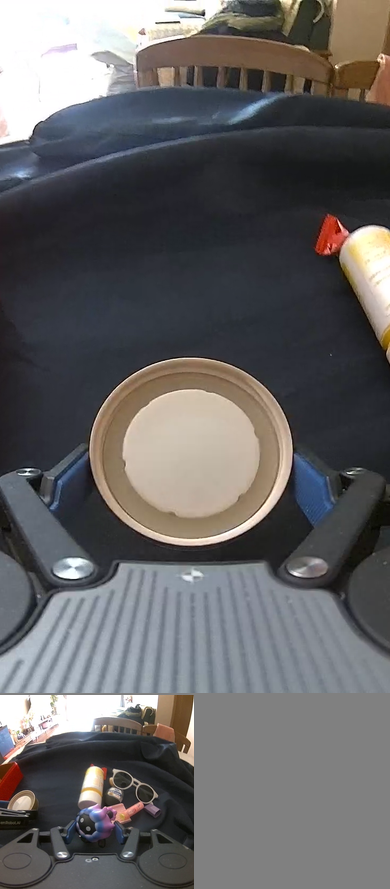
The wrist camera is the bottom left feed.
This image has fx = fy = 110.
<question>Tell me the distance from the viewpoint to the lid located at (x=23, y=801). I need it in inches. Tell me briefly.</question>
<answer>It's 7.8 inches away.</answer>
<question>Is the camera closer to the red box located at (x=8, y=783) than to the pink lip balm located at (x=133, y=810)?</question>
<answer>No.</answer>
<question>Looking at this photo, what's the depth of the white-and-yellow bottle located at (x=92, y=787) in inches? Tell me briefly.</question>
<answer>The white-and-yellow bottle located at (x=92, y=787) sits about 8.6 inches away.</answer>
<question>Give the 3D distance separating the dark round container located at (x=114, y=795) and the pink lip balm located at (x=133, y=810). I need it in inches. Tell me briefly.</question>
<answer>Roughly 2.1 inches.</answer>
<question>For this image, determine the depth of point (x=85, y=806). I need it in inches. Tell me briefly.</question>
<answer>Maybe 8.3 inches.</answer>
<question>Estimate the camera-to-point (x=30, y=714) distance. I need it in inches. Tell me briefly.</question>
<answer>Point (x=30, y=714) sits about 86.7 inches away.</answer>
